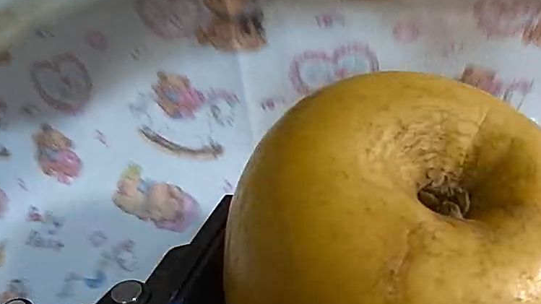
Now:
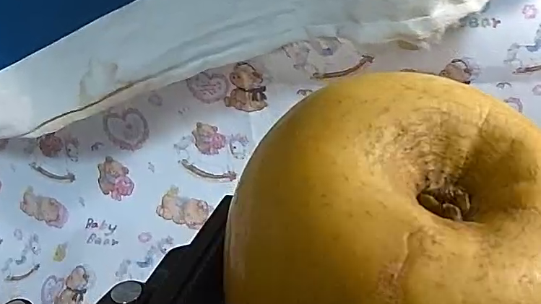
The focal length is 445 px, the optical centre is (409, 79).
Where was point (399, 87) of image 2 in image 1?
moved
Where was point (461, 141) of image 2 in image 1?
moved
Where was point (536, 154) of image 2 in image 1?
moved
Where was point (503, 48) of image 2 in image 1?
out of view
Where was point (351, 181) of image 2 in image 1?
moved
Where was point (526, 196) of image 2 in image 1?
moved
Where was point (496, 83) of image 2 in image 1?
out of view
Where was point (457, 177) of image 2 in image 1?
moved
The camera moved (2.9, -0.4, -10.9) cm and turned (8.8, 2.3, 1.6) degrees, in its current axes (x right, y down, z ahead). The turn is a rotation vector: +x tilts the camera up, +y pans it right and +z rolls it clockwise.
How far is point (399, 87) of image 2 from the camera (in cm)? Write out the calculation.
Match in image 1: it moved, so can't triangulate
Depth ~ 9.1 cm
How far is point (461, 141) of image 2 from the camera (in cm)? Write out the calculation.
Match in image 1: it moved, so can't triangulate
Depth ~ 8.7 cm
